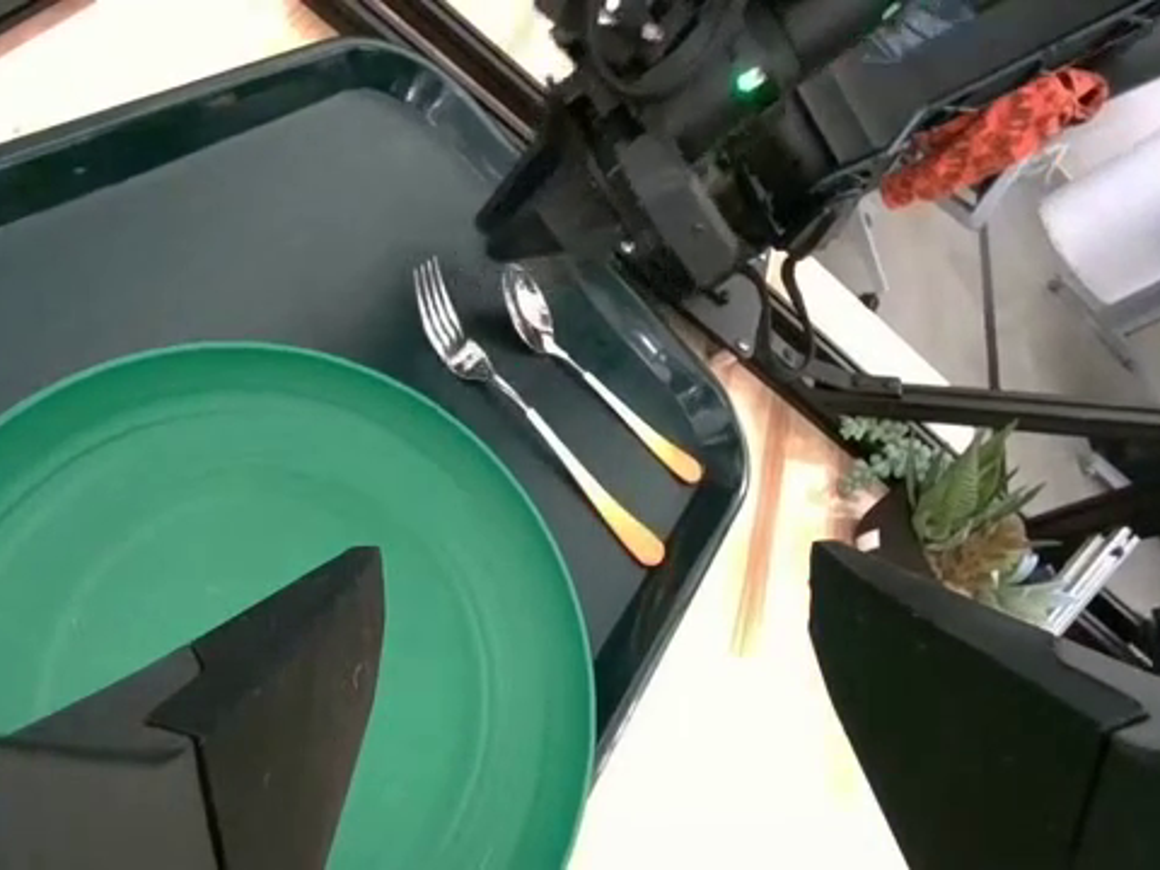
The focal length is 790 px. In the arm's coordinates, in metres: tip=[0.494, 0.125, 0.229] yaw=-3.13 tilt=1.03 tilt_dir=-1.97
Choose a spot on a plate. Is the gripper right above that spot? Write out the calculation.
Plate: pixel (172, 482)
Where the gripper would land: (199, 783)
Gap right in the image: about -0.034 m
Gap up in the image: about 0.101 m
Image right, in the arm's axes = (cos(yaw), sin(yaw)) = (cos(-3.13), sin(-3.13)) = (-1.000, -0.012)
Image up, in the arm's axes = (-sin(yaw), cos(yaw)) = (0.012, -1.000)
Move = gap right * image right + gap up * image up = -0.034 * (-1.000, -0.012) + 0.101 * (0.012, -1.000) = (0.035, -0.101) m
Goal = tip + move = (0.494, 0.125) + (0.035, -0.101) = (0.529, 0.024) m
Distance to move = sqrt(0.035^2 + (-0.101)^2) = 0.107 m
Lined up (within 0.02 m)? 0.107 >= 0.02, so no
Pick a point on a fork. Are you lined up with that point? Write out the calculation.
Fork: pixel (462, 354)
Where the gripper would land: (199, 783)
Gap right in the image: about 0.091 m
Gap up in the image: about 0.220 m
Image right, in the arm's axes = (cos(yaw), sin(yaw)) = (cos(-3.13), sin(-3.13)) = (-1.000, -0.012)
Image up, in the arm's axes = (-sin(yaw), cos(yaw)) = (0.012, -1.000)
Move = gap right * image right + gap up * image up = 0.091 * (-1.000, -0.012) + 0.220 * (0.012, -1.000) = (-0.088, -0.221) m
Goal = tip + move = (0.494, 0.125) + (-0.088, -0.221) = (0.406, -0.096) m
Distance to move = sqrt((-0.088)^2 + (-0.221)^2) = 0.238 m
Lined up (within 0.02 m)? 0.238 >= 0.02, so no
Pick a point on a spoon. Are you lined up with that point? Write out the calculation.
Spoon: pixel (523, 293)
Where the gripper would land: (199, 783)
Gap right in the image: about 0.118 m
Gap up in the image: about 0.264 m
Image right, in the arm's axes = (cos(yaw), sin(yaw)) = (cos(-3.13), sin(-3.13)) = (-1.000, -0.012)
Image up, in the arm's axes = (-sin(yaw), cos(yaw)) = (0.012, -1.000)
Move = gap right * image right + gap up * image up = 0.118 * (-1.000, -0.012) + 0.264 * (0.012, -1.000) = (-0.115, -0.265) m
Goal = tip + move = (0.494, 0.125) + (-0.115, -0.265) = (0.379, -0.140) m
Distance to move = sqrt((-0.115)^2 + (-0.265)^2) = 0.289 m
Lined up (within 0.02 m)? 0.289 >= 0.02, so no
